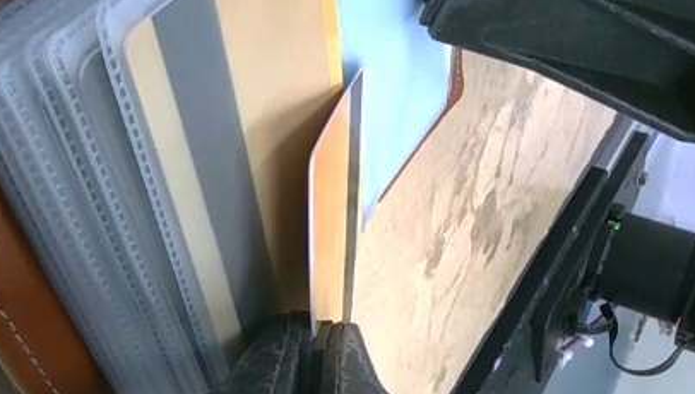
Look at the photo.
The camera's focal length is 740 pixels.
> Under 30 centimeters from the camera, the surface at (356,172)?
Yes
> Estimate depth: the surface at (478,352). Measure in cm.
Close to 39.2 centimeters.
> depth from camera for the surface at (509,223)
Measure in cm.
Estimated at 34.7 centimeters.
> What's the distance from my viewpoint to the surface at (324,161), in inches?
About 5.7 inches.
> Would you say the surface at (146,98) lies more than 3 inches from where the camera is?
Yes
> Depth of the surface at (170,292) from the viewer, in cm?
11.5 centimeters or so.
